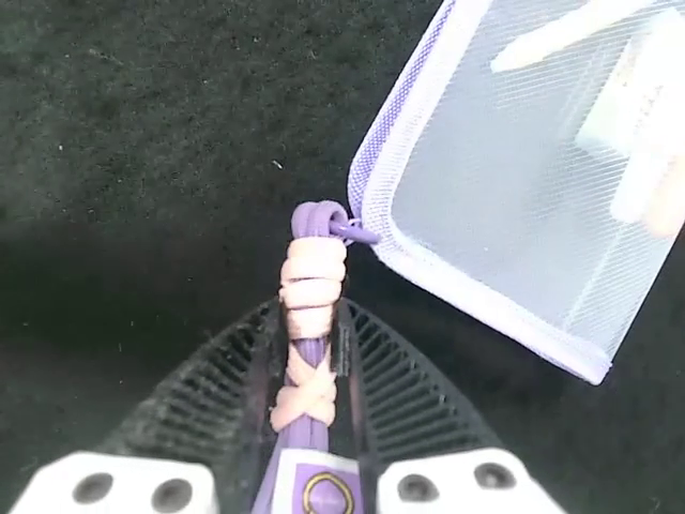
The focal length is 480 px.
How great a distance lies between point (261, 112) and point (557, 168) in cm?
13.0

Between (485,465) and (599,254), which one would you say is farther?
(599,254)

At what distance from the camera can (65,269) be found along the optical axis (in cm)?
20.1

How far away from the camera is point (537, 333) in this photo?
7.69 inches

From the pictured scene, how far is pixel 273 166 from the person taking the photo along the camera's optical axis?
0.676 ft

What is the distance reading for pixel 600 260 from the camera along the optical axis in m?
0.21

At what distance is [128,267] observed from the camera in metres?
0.20

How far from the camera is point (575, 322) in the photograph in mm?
212

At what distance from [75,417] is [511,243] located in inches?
7.76

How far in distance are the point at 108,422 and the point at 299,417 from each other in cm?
11.7

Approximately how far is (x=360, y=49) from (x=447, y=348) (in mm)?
134

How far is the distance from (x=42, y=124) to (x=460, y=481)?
20.8cm

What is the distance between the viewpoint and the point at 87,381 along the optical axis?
0.660 ft

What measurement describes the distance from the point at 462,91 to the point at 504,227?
6.2 centimetres

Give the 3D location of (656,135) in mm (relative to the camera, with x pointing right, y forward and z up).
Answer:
(142, 216, 51)

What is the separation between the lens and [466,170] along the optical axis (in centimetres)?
21.0

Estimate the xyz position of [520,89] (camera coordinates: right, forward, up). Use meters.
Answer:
(0.080, 0.213, 0.070)

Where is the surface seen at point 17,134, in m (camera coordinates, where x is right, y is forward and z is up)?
(-0.132, 0.201, 0.048)

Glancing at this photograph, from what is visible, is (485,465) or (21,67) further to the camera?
(21,67)

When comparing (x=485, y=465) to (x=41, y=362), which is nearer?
(x=485, y=465)

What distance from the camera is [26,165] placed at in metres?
0.20
